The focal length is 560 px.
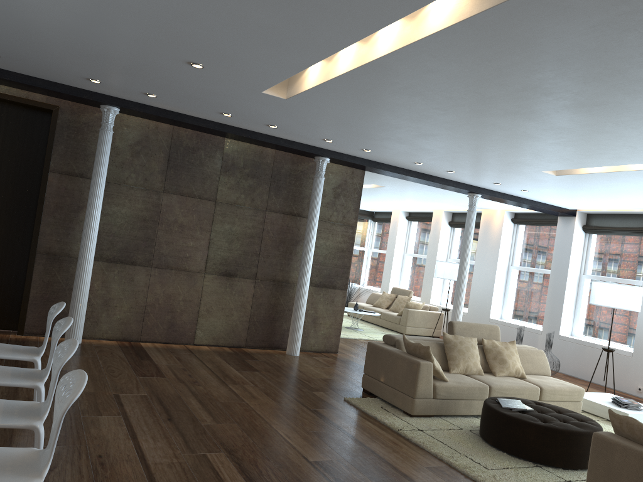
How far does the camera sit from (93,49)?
4.89 metres

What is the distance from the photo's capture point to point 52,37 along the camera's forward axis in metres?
4.73

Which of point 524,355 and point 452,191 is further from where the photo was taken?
point 452,191

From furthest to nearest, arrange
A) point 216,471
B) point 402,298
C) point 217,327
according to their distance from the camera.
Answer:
point 402,298
point 217,327
point 216,471

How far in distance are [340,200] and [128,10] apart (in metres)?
5.06

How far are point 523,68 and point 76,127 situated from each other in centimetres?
534

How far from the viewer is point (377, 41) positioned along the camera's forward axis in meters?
4.12

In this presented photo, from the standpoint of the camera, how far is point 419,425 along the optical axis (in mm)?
5354

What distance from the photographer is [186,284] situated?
7571mm

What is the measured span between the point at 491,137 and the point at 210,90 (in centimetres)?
297

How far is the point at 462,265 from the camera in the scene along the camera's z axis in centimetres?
940

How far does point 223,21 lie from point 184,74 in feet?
5.15

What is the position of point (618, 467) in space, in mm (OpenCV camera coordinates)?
(1946, 1486, 3645)

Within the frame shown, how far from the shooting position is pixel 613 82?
386 cm

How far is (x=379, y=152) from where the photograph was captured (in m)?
7.58

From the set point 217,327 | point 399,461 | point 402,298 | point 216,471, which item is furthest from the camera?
point 402,298

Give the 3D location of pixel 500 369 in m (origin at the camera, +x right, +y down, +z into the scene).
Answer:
(2.11, 1.52, 6.59)

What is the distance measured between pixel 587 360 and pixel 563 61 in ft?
24.8

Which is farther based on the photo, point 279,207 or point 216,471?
point 279,207

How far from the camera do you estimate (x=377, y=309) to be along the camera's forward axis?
523 inches

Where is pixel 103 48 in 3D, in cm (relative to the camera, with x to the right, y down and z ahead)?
(-189, -167, 483)

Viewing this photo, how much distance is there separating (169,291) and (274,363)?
1.70 m

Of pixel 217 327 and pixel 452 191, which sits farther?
pixel 452 191
